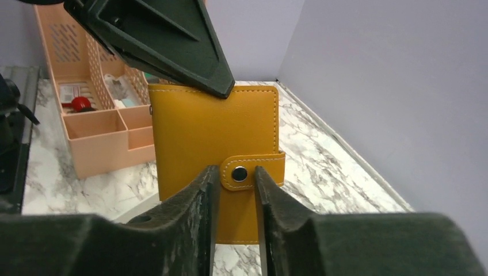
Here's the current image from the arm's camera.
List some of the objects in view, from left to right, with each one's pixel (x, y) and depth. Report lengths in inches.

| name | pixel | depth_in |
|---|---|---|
| red round object | [77, 103] | 19.9 |
| pink plastic basket | [110, 138] | 15.5 |

